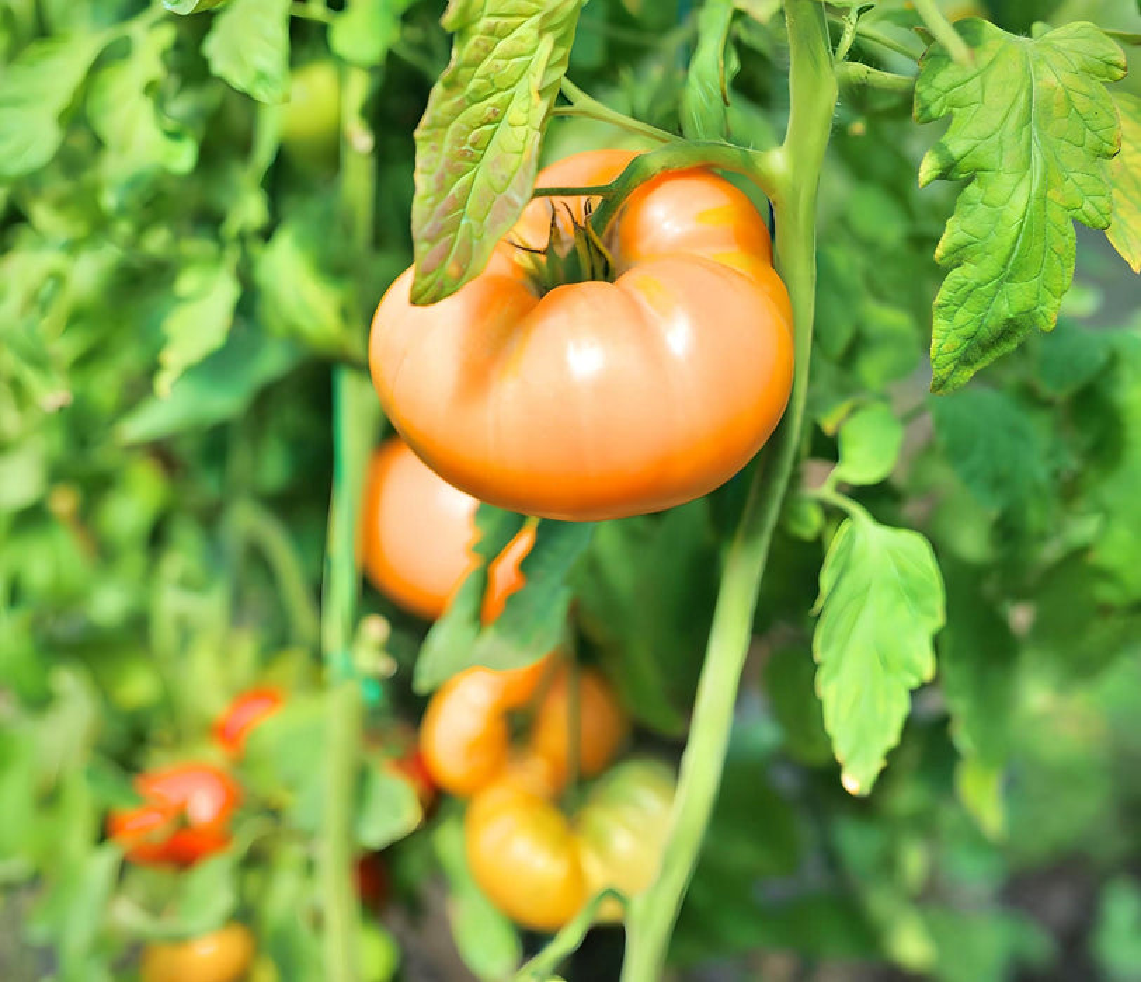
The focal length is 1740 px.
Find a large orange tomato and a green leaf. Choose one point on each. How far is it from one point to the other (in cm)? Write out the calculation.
Large orange tomato: pixel (597, 357), depth ≈ 42.2 cm
Green leaf: pixel (1013, 181), depth ≈ 42.0 cm
Offset across the image ≈ 10.9 cm
Depth offset = 42.2 − 42.0 = 0.2 cm
Straight-line distance = √(offset across the image² + depth offset²) = √(10.9² + 0.2²) = 10.9 cm
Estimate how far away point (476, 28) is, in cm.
40.4
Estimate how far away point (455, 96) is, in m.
0.403
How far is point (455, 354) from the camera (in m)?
0.428
